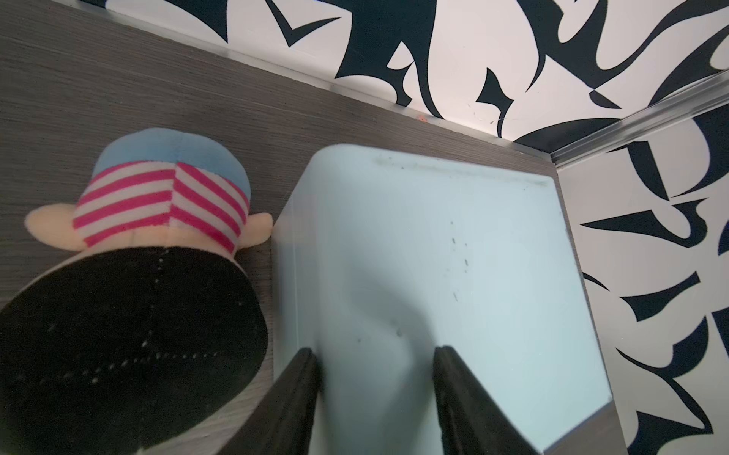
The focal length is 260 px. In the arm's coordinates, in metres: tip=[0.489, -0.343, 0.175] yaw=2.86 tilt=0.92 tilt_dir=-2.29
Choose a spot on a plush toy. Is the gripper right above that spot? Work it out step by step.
Plush toy: pixel (135, 337)
Spot straight below the gripper: (370, 363)
Error right in the picture ≈ -0.081 m
Error up in the picture ≈ 0.008 m
Picture right, in the arm's axes = (cos(yaw), sin(yaw)) = (cos(2.86), sin(2.86)) = (-0.961, 0.278)
Picture up, in the arm's axes = (-sin(yaw), cos(yaw)) = (-0.278, -0.961)
Move = error right × picture right + error up × picture up = -0.081 × (-0.961, 0.278) + 0.008 × (-0.278, -0.961) = (0.076, -0.030) m
Goal = tip + move = (0.489, -0.343) + (0.076, -0.030) = (0.565, -0.373) m
Length of the move = √(0.076² + (-0.030)²) = 0.082 m
Lined up (within 0.02 m)? 0.082 ≥ 0.02, so no
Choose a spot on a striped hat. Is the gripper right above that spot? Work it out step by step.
Striped hat: pixel (168, 177)
Spot straight below the gripper: (370, 363)
Error right in the picture ≈ -0.090 m
Error up in the picture ≈ 0.087 m
Picture right, in the arm's axes = (cos(yaw), sin(yaw)) = (cos(2.86), sin(2.86)) = (-0.961, 0.278)
Picture up, in the arm's axes = (-sin(yaw), cos(yaw)) = (-0.278, -0.961)
Move = error right × picture right + error up × picture up = -0.090 × (-0.961, 0.278) + 0.087 × (-0.278, -0.961) = (0.062, -0.109) m
Goal = tip + move = (0.489, -0.343) + (0.062, -0.109) = (0.551, -0.452) m
Length of the move = √(0.062² + (-0.109)²) = 0.125 m
Lined up (within 0.02 m)? 0.125 ≥ 0.02, so no
